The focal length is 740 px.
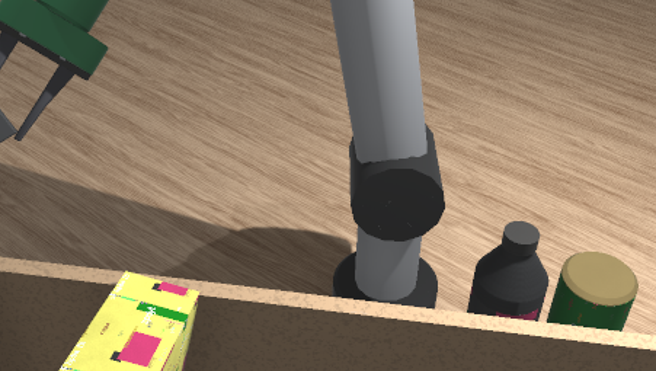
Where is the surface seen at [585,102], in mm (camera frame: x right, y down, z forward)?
(387, -125, 1090)

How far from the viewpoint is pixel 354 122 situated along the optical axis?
24.13 inches

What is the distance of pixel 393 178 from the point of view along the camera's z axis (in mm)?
609

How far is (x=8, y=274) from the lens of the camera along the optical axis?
0.554 meters

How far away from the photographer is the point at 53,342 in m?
0.596

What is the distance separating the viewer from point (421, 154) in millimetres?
625

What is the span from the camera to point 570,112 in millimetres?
1066

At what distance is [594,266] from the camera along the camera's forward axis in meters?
0.632

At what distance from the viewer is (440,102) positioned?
108.0 centimetres

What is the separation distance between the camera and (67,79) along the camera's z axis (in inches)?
25.58
